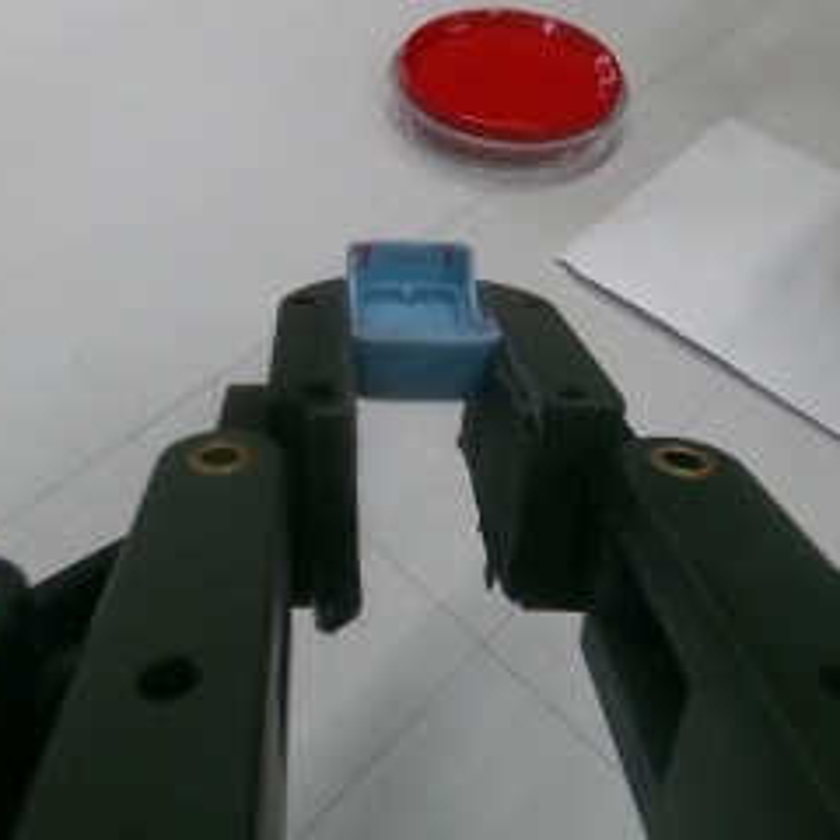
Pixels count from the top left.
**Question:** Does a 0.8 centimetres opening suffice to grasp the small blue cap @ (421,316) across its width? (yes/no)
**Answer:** no

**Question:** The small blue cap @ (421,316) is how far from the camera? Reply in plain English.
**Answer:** It's 11.0 centimetres away.

